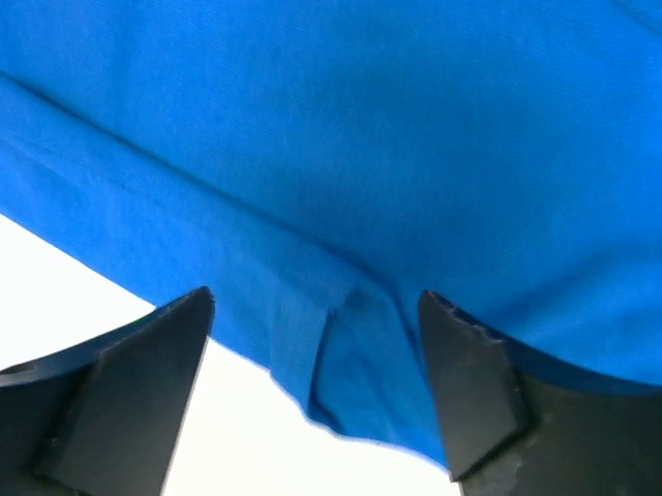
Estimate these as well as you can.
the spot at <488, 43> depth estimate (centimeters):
15.3
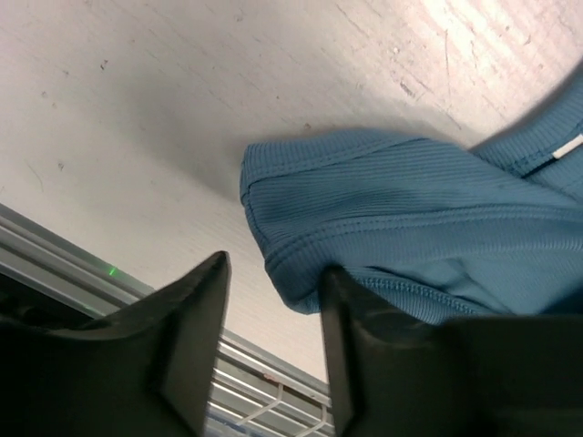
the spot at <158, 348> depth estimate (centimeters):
7.2
